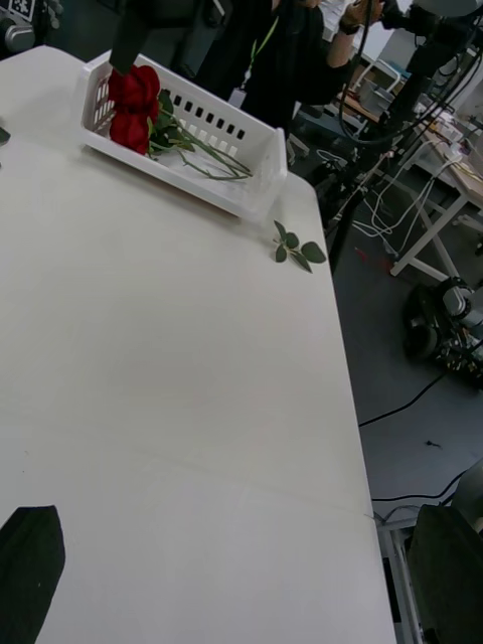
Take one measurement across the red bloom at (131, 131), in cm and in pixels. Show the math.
Physical size ≈ 6.6 cm
Endpoints: (110, 128), (148, 134)
Apparent size = √((148 - 110)² + (134 - 128)²) = 38 px
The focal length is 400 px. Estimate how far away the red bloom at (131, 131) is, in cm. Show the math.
Depth = focal length × physical size / apparent size = 400 × 6.6 / 38 = 69.5 cm
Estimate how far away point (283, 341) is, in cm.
57.8
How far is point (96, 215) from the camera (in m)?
0.570
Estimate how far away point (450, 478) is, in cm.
169.6
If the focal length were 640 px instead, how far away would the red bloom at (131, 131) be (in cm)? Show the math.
Depth = focal length × physical size / apparent size = 640 × 6.6 / 38 = 111.2 cm
